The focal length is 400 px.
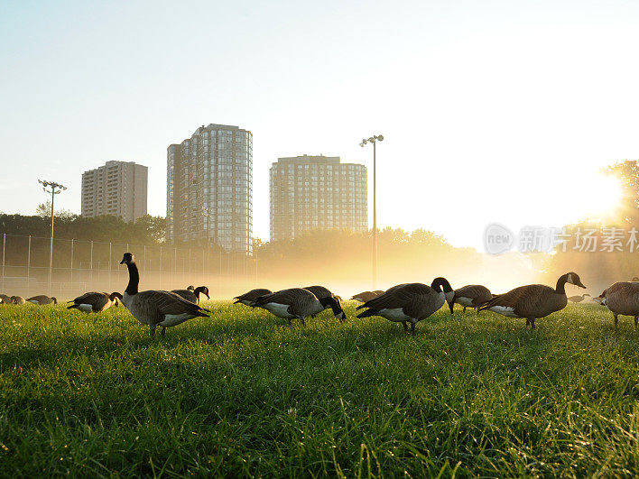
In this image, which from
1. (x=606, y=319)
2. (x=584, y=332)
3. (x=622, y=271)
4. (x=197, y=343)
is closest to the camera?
(x=197, y=343)

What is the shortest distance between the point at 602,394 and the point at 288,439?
11.0 ft

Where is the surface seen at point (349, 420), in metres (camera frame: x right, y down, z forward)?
(0.26, 1.58, 3.44)

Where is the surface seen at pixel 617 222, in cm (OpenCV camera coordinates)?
(2831, -161, 3711)

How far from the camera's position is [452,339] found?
278 inches

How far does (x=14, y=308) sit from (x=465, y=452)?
15098 millimetres

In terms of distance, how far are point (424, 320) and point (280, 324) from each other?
3783 mm

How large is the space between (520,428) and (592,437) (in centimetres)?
55

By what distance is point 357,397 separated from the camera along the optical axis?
13.4 ft

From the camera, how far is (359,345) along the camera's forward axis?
6.80m

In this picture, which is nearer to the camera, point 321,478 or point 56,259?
point 321,478

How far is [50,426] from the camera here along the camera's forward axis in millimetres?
3300

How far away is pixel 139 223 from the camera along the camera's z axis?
260 ft

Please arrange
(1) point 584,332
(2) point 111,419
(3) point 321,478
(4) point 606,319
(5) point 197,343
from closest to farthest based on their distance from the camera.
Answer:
1. (3) point 321,478
2. (2) point 111,419
3. (5) point 197,343
4. (1) point 584,332
5. (4) point 606,319

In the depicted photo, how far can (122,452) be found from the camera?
294 cm

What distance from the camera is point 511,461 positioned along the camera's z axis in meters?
2.87

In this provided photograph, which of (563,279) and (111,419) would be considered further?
(563,279)

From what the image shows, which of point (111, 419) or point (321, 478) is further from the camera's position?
point (111, 419)

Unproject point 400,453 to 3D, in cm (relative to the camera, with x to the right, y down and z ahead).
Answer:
(61, 162, 298)

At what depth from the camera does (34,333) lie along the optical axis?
7595 mm

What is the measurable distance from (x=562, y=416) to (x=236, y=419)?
2.92 m

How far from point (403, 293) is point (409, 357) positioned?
6.82ft

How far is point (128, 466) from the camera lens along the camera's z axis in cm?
281
